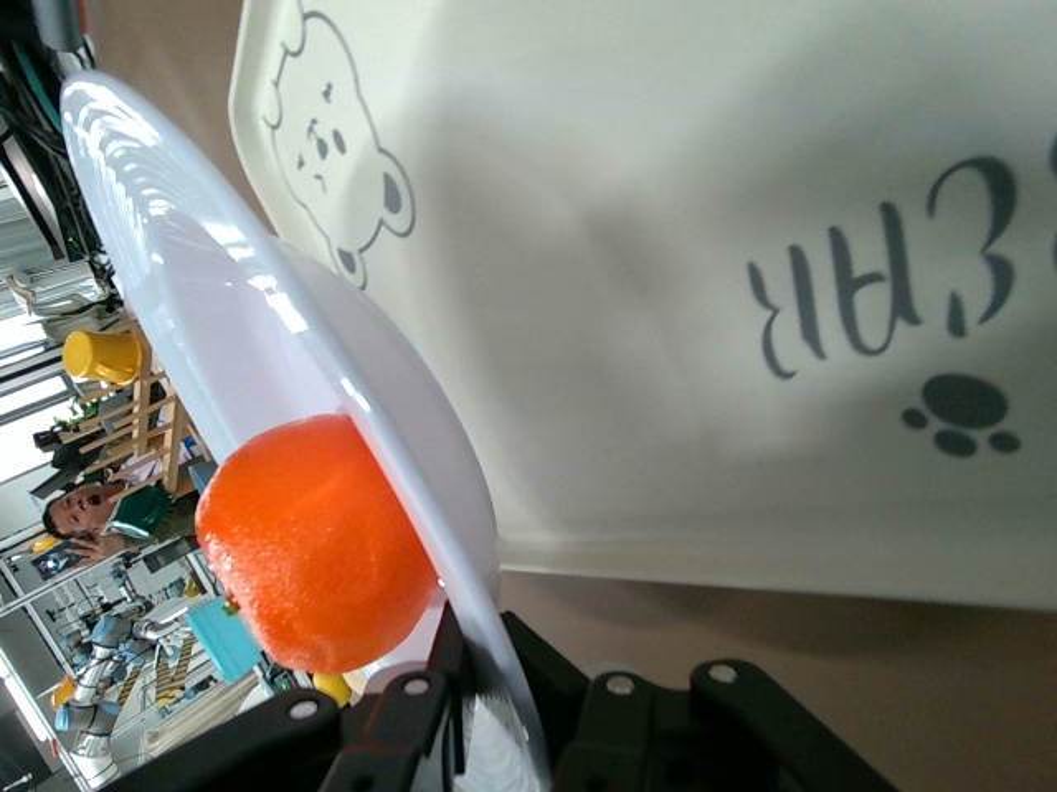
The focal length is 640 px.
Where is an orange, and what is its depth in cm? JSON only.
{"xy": [311, 563], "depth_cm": 15.0}
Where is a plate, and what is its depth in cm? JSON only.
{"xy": [355, 372], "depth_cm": 11.2}
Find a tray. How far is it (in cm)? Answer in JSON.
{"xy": [694, 216], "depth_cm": 15.8}
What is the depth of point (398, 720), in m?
0.106
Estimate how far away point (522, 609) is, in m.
0.359
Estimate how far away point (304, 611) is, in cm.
15.0
